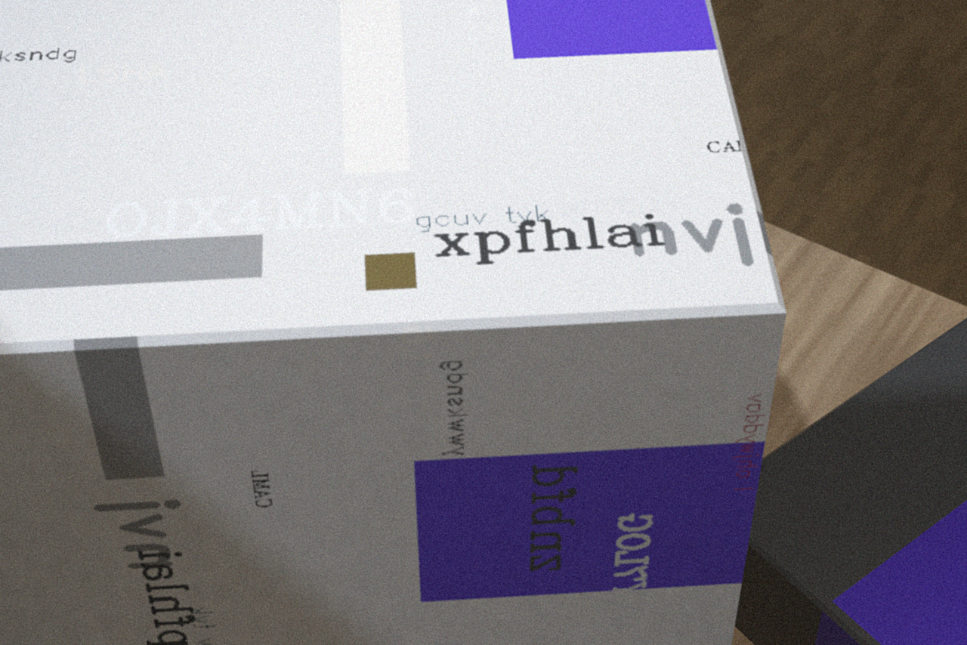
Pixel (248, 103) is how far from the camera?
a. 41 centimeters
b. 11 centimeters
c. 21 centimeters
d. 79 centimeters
c
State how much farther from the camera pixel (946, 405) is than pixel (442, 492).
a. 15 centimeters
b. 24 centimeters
a
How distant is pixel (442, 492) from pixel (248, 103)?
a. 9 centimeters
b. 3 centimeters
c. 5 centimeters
c
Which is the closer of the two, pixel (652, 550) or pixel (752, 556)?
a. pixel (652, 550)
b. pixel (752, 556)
a
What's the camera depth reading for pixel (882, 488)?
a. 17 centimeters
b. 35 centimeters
b
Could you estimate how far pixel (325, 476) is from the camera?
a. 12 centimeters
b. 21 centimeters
b
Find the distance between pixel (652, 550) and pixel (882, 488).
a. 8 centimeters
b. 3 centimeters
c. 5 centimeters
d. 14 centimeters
d
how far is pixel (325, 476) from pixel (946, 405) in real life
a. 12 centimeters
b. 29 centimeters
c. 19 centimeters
c
